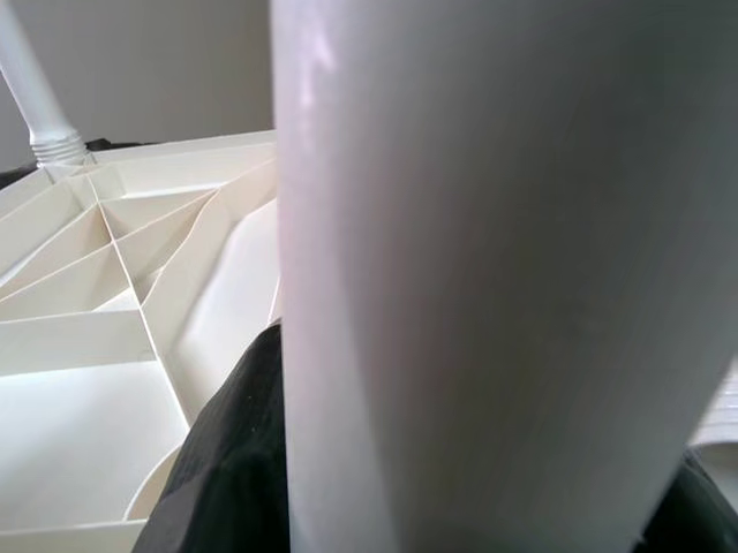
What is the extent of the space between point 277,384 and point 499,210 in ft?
0.134

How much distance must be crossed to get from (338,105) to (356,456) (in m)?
0.042

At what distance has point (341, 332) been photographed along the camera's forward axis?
0.181ft

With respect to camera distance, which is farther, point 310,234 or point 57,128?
point 57,128

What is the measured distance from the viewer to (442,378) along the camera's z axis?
2.09 inches

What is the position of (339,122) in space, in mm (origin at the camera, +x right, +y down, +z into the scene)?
(-3, -15, 49)

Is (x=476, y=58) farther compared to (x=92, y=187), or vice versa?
(x=92, y=187)

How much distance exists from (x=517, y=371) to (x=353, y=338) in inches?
0.74

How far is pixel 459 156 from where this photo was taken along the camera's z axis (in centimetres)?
4.5

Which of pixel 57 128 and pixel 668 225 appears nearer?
pixel 668 225

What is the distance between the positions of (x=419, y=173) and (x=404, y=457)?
35 mm

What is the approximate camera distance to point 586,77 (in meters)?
0.042

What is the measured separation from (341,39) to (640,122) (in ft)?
0.096

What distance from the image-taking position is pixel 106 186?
432mm

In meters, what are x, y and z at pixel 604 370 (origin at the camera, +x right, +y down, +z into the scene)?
(0.026, 0.011, 0.052)

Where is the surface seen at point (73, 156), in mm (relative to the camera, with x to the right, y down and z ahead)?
(-299, -115, 468)

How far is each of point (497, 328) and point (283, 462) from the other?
1.30 inches

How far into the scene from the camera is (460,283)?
0.161 feet

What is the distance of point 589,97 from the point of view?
0.140 ft

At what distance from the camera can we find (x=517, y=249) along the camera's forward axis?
0.155 feet

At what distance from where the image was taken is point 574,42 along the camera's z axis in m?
0.042
